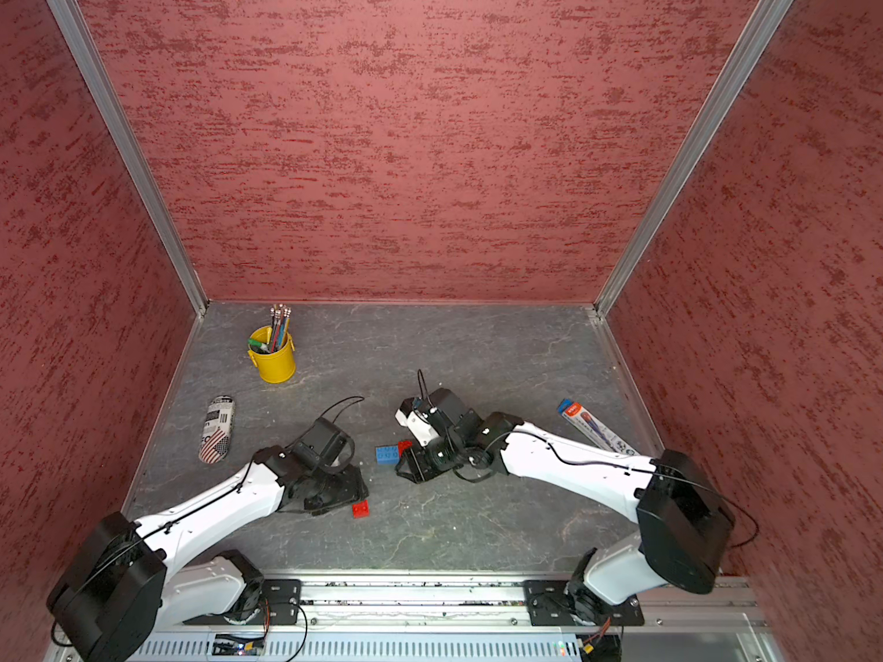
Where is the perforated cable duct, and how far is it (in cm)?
(299, 650), 70.0 cm
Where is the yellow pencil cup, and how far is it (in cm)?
(278, 366), 103.6 cm
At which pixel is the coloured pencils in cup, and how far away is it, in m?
(281, 314), 0.970 m
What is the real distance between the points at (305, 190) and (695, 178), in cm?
86.6
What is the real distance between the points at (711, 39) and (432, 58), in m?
0.505
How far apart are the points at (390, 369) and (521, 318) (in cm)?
42.0
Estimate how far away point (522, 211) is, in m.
1.013
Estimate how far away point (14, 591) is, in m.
0.645
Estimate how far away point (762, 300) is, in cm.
74.9
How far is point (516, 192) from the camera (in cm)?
98.7
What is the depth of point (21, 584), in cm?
65.4
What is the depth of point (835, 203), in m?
0.630
